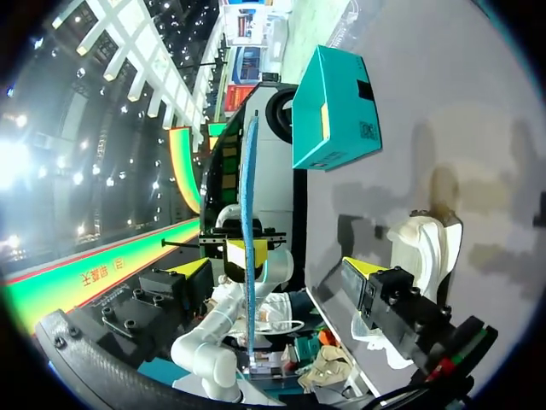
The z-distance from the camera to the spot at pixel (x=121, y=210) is 4.2 meters.
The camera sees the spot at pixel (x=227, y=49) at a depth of 6.1 meters.
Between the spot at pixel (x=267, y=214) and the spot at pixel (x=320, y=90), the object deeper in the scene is the spot at pixel (x=267, y=214).
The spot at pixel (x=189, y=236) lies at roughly 6.4 meters from the camera.
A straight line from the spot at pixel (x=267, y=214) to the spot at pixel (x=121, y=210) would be 5.1 meters long.
